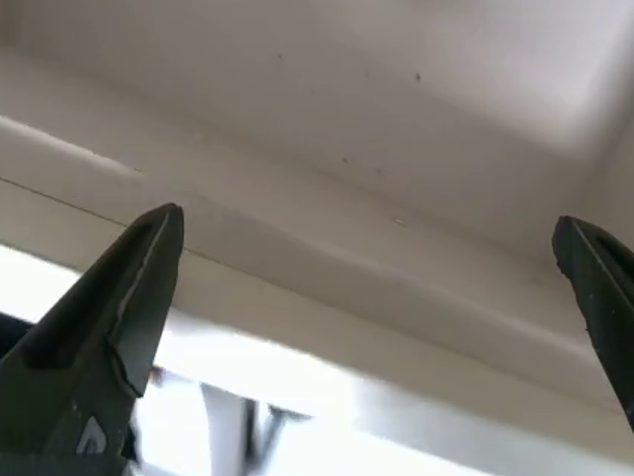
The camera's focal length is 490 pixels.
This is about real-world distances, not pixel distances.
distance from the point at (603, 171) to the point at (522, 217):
2 inches
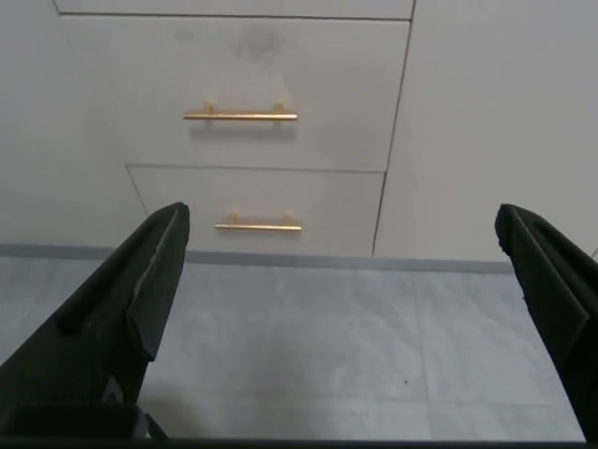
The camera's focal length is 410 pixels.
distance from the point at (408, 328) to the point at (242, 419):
13 inches
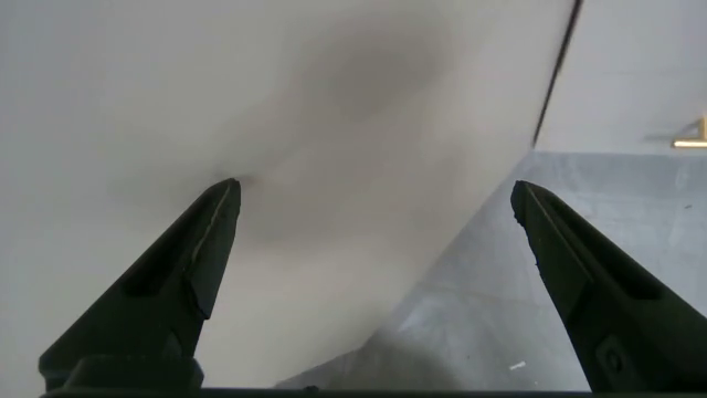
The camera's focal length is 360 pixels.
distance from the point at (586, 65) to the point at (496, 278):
15 inches
